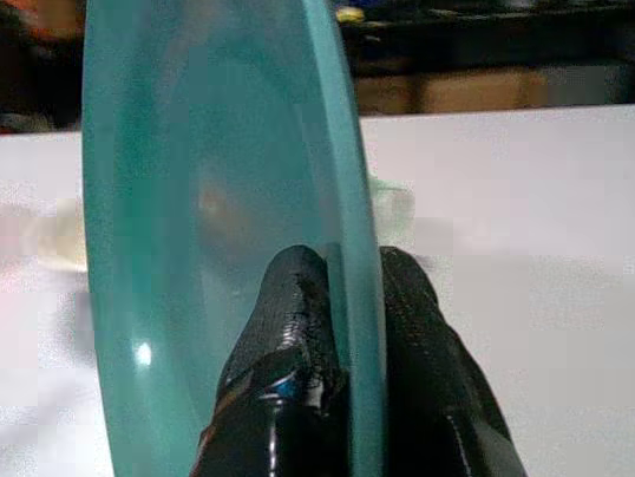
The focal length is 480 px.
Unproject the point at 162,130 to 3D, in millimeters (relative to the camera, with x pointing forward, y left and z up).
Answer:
(172, 57, 40)

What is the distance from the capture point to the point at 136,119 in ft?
0.583

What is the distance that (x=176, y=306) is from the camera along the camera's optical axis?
0.194 metres

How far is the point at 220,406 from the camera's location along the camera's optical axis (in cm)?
6.2

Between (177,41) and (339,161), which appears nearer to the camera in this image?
(339,161)

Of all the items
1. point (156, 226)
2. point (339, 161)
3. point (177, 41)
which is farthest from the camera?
point (156, 226)

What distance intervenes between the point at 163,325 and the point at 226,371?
0.146 meters

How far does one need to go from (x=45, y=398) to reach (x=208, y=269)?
20.5 centimetres

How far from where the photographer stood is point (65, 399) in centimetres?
29.2

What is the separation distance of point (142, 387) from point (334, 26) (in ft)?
0.607

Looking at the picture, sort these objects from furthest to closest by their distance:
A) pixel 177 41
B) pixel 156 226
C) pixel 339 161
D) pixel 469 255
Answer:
pixel 469 255 → pixel 156 226 → pixel 177 41 → pixel 339 161

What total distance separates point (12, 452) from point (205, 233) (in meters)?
0.204

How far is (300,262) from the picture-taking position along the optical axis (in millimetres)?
81

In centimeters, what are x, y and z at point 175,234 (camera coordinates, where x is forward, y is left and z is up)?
(18.7, 5.7, 0.2)

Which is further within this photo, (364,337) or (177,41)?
(177,41)

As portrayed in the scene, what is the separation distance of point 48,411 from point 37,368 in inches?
1.94

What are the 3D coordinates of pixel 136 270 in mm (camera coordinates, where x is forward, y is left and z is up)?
(204, 78, -14)

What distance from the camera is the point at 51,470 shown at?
0.247m

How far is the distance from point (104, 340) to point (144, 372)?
2.4 cm

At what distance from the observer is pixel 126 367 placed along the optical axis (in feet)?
0.674

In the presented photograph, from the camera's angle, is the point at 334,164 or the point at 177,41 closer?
the point at 334,164

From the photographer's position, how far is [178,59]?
0.143 m

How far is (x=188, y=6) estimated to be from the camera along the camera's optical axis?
12.5 centimetres
